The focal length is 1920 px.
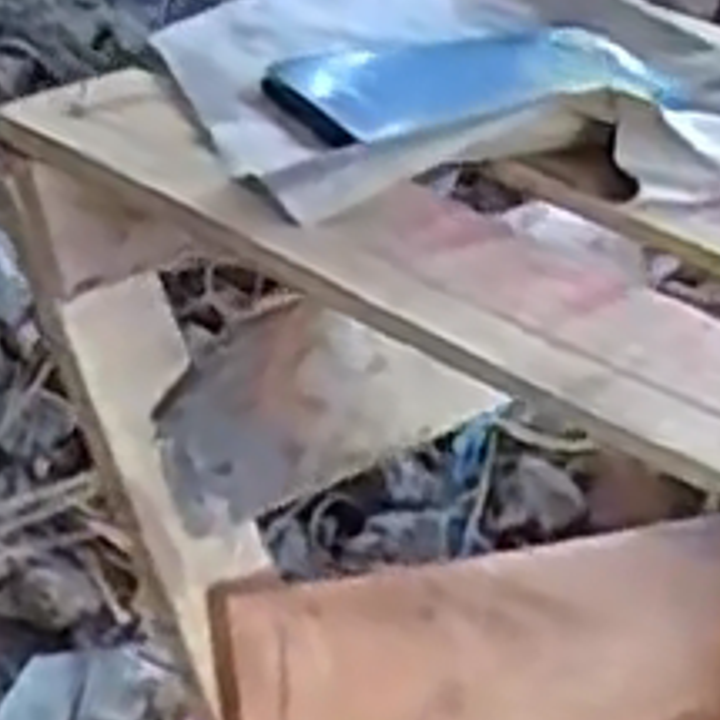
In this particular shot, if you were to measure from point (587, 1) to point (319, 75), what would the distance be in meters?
0.137

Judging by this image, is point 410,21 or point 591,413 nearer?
point 591,413

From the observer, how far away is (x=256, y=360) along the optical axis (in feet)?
2.373

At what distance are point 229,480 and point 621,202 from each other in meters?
0.173

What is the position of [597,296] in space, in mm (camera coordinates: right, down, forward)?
(74, -20, 608)

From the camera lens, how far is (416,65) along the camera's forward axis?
29.51 inches

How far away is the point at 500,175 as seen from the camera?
68.4 centimetres

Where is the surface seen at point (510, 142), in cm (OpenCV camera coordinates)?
(5.3, -7.6, 67.6)

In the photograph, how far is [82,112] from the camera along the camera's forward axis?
2.234ft

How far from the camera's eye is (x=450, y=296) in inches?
23.11

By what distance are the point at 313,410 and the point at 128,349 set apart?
87 mm

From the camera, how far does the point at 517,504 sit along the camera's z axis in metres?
0.998

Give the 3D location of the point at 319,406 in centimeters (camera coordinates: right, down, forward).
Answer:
(-1.6, 1.8, 74.8)

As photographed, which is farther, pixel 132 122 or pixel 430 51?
pixel 430 51

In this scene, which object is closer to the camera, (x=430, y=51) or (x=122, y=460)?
(x=122, y=460)

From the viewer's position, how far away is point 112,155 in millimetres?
659

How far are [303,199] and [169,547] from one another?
0.500ft

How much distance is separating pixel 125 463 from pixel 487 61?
0.214 m

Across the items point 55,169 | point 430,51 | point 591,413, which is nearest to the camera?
point 591,413

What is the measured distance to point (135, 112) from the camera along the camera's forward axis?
27.17 inches

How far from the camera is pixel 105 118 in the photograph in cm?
67.9

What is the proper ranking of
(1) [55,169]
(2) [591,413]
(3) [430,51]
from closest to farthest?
(2) [591,413]
(1) [55,169]
(3) [430,51]

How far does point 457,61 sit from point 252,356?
0.466ft
